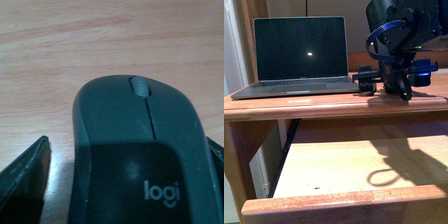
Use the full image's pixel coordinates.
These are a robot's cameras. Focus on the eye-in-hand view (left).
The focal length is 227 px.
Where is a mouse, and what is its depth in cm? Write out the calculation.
Pixel: (137, 120)
Edge pixels: (75, 151), (209, 151)
Size in pixels = 209 - 75 = 134 px
True size ≈ 5.1 cm
Distance = focal length * true size / size in pixels = 227 * 5.1 / 134 = 8.6 cm
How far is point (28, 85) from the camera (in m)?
0.12
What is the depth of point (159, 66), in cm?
14.5
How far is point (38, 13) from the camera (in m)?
0.15
